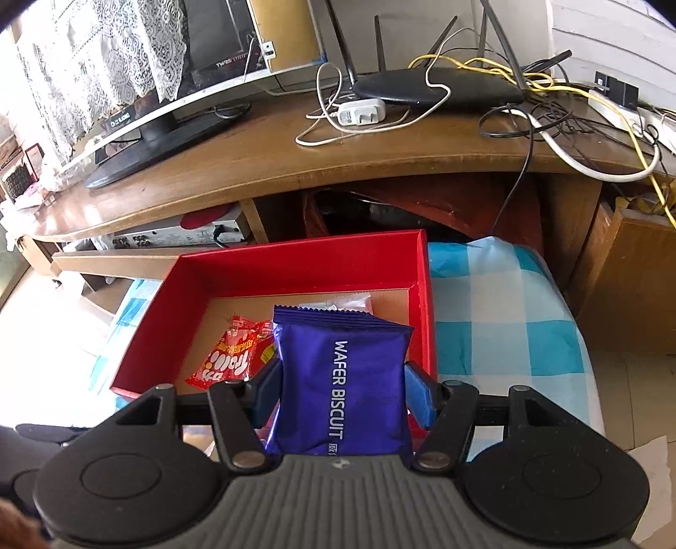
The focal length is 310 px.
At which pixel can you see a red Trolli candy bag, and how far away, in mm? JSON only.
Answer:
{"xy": [235, 354], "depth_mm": 296}

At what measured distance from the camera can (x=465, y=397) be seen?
0.08 meters

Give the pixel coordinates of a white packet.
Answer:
(338, 302)

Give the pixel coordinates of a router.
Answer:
(435, 93)

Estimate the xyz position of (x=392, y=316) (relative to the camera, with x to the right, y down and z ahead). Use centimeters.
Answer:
(5.0, 2.4, 30.7)

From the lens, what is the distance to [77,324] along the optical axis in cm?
87.6

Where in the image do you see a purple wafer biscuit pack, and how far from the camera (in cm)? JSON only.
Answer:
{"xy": [342, 380], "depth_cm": 13.2}

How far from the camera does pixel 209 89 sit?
41.4cm

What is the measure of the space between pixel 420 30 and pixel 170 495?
0.68 m

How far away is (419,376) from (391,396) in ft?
0.06

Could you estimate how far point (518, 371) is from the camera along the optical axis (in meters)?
0.24

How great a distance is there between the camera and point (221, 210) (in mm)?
394

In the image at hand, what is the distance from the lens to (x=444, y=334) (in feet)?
0.92

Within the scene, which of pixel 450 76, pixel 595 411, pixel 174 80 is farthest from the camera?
pixel 174 80

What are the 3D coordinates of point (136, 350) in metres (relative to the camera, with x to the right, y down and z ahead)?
(-0.208, 0.058, 0.267)

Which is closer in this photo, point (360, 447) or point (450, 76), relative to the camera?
point (360, 447)

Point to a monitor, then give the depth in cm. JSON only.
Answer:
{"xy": [148, 113], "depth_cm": 45.7}

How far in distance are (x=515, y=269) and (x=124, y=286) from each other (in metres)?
0.86

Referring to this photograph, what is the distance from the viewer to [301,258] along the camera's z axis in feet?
1.06

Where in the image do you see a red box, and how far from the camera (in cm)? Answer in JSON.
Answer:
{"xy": [295, 265], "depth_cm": 33.1}

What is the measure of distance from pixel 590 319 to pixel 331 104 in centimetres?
43.8

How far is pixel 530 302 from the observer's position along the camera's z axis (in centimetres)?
26.9

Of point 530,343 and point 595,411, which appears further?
point 530,343
